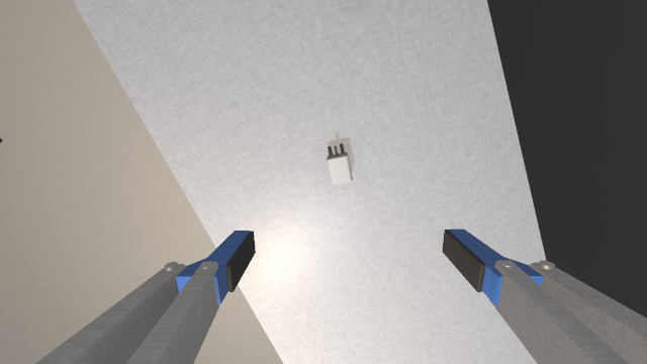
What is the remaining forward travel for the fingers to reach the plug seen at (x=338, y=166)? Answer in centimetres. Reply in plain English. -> Along where the gripper points, the separation between its tips and the plug seen at (x=338, y=166) is 28.4 cm.
